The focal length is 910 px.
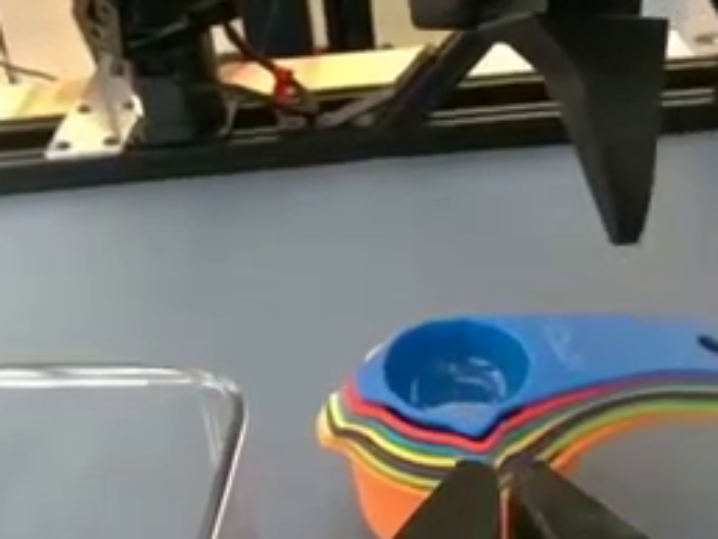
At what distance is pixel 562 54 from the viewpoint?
0.864 ft

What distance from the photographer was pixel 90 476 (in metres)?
0.291

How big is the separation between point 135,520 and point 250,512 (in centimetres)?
5.9

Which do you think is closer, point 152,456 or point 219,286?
point 152,456

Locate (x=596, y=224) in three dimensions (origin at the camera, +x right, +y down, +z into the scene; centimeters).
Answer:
(13.0, -2.4, 48.9)

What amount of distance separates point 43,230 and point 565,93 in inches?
14.75

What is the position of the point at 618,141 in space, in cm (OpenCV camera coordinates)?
(7.8, -3.8, 27.1)

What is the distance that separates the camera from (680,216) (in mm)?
488

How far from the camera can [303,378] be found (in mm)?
413

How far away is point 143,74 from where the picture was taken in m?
0.564

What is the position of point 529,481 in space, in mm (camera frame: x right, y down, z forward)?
(19, 23, 96)

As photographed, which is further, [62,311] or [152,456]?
[62,311]

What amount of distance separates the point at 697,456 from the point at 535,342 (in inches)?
3.84

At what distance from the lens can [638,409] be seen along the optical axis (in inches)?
11.49

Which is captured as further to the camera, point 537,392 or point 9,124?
point 9,124

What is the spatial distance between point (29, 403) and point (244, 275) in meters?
0.217

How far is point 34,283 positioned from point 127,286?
2.11 inches

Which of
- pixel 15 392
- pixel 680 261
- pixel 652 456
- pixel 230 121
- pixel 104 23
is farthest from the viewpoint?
pixel 230 121

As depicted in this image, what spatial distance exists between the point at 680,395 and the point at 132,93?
44.8 centimetres

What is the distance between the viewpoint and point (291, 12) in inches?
37.96

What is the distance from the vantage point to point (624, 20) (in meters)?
0.276

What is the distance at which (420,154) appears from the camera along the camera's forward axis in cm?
57.5

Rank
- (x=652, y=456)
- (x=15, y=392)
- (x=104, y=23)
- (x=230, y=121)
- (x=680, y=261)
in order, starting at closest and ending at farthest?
(x=15, y=392) → (x=652, y=456) → (x=680, y=261) → (x=104, y=23) → (x=230, y=121)
